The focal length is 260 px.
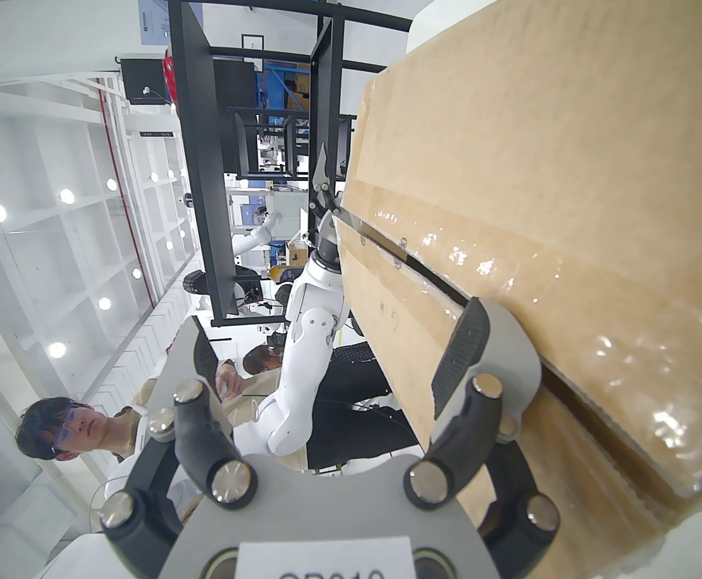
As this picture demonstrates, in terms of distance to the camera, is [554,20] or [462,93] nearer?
[554,20]

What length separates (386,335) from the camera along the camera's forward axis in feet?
0.751

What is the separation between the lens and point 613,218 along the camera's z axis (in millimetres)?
70

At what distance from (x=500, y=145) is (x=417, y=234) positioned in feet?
0.215

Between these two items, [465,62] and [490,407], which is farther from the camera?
[465,62]

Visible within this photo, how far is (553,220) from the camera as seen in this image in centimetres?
8.7

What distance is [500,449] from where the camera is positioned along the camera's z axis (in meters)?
0.075

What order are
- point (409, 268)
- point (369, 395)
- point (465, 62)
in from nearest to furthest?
point (465, 62), point (409, 268), point (369, 395)

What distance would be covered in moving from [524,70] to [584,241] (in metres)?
0.069

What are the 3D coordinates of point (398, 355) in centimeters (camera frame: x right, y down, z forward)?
(4.1, 6.1, 21.0)

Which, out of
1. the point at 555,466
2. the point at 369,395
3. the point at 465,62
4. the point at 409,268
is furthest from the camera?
the point at 369,395

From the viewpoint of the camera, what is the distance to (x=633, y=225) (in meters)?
0.065

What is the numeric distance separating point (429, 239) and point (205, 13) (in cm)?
402.3

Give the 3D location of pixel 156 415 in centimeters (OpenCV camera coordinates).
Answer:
(-5.4, 3.9, 7.3)

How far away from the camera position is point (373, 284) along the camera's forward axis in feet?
0.831

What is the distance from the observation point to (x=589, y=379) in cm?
7.6

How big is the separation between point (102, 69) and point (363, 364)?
14.129 feet

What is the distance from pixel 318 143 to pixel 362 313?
29.03 inches

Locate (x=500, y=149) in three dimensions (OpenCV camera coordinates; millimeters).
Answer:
(64, -54, 107)

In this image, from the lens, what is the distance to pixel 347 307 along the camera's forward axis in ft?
1.512

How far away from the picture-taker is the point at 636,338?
6.5 cm

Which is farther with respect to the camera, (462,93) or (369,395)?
(369,395)

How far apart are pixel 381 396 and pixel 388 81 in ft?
3.336
